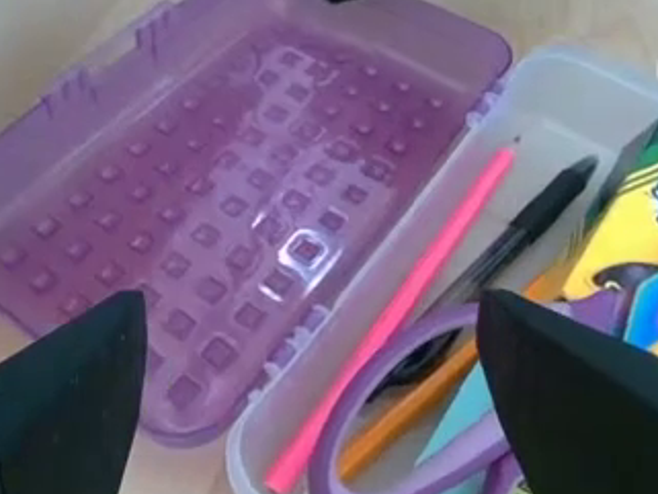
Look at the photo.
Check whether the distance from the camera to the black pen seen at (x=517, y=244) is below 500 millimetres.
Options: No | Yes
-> Yes
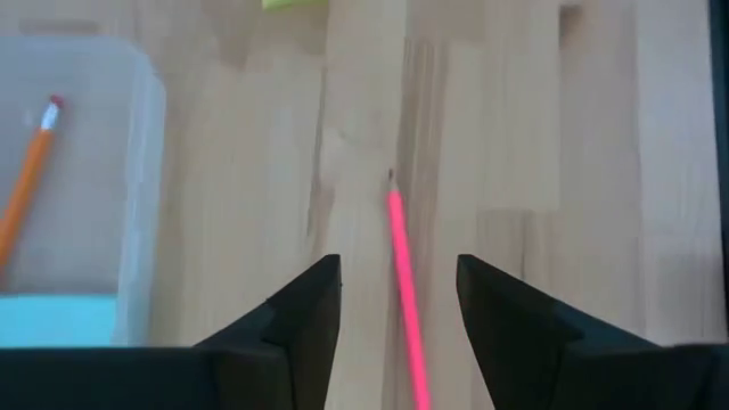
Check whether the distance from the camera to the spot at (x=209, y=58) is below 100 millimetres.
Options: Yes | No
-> No
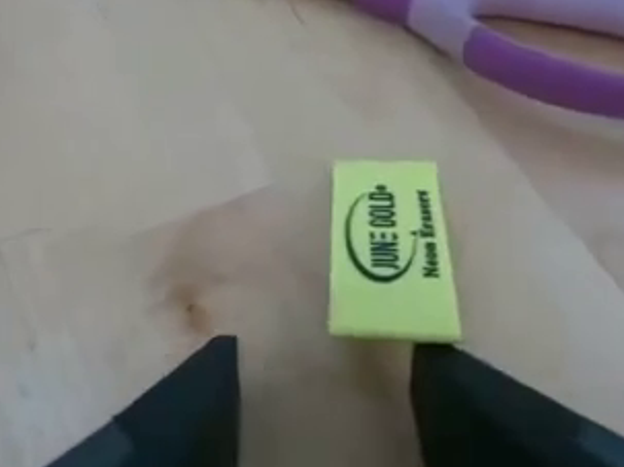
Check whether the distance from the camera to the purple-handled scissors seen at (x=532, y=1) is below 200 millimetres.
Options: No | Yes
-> Yes
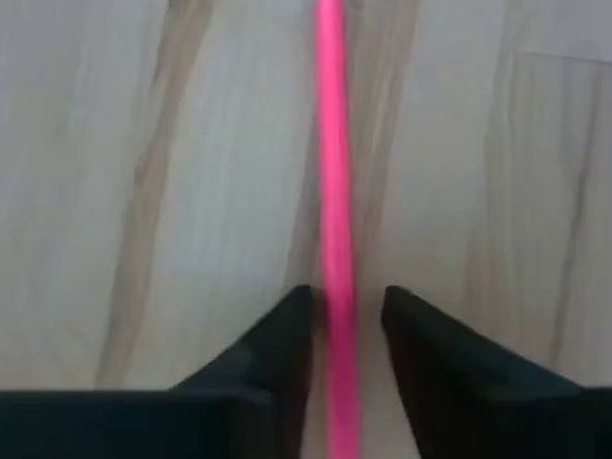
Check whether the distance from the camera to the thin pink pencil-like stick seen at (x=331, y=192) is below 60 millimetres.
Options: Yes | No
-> No
